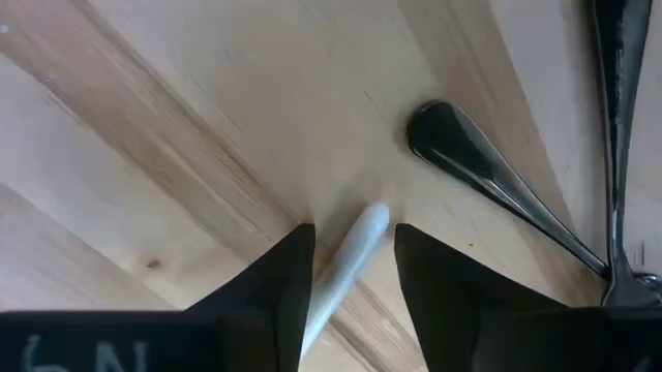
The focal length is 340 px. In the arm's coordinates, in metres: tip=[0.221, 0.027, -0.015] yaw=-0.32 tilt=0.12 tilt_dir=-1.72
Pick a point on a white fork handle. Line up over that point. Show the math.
White fork handle: pixel (347, 262)
Where the gripper would land: (363, 242)
Error right in the image ≈ -0.005 m
Error up in the image ≈ -0.004 m
Image right, in the arm's axes = (cos(yaw), sin(yaw)) = (cos(-0.32), sin(-0.32)) = (0.949, -0.315)
Image up, in the arm's axes = (-sin(yaw), cos(yaw)) = (0.315, 0.949)
Move = error right × image right + error up × image up = -0.005 × (0.949, -0.315) + (-0.004) × (0.315, 0.949) = (-0.006, -0.002) m
Goal = tip + move = (0.221, 0.027) + (-0.006, -0.002) = (0.215, 0.025) m
Distance to move = √((-0.006)² + (-0.002)²) = 0.006 m
Lined up to begin with (within 0.02 m)? 0.006 < 0.02, so yes
